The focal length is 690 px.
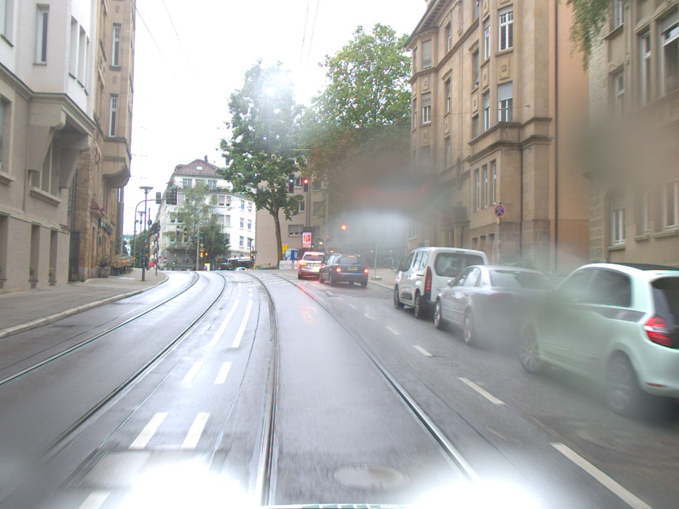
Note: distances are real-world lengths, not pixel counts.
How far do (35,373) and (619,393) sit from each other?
22.1 feet

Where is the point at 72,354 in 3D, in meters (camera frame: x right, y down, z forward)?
(-3.85, 1.38, 9.78)

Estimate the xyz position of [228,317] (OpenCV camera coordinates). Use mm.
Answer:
(-2499, 1357, 15330)

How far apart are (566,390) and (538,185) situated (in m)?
22.0

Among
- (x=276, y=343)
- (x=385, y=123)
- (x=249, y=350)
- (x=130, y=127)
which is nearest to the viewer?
(x=249, y=350)

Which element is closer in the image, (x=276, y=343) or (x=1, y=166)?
(x=276, y=343)

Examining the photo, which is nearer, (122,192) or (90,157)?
(90,157)

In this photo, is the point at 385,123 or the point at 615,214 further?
the point at 385,123

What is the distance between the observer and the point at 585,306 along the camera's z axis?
27.4 ft

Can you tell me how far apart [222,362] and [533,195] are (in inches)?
887

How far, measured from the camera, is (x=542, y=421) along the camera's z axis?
6.42 metres

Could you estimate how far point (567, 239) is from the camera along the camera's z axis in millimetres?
28890

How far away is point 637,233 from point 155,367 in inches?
584

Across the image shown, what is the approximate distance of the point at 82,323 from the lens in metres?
13.6

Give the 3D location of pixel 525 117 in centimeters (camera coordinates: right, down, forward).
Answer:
(809, -568, 3010)

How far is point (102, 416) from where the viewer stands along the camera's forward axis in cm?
620

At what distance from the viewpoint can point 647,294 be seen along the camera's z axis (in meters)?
7.28

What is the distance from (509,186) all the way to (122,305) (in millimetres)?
18422

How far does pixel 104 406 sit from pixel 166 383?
4.51ft

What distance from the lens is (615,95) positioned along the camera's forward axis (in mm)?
22872

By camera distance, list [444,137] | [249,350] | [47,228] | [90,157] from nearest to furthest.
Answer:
[249,350]
[47,228]
[90,157]
[444,137]

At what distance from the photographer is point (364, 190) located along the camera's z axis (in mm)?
69992

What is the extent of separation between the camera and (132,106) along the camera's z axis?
38818 mm
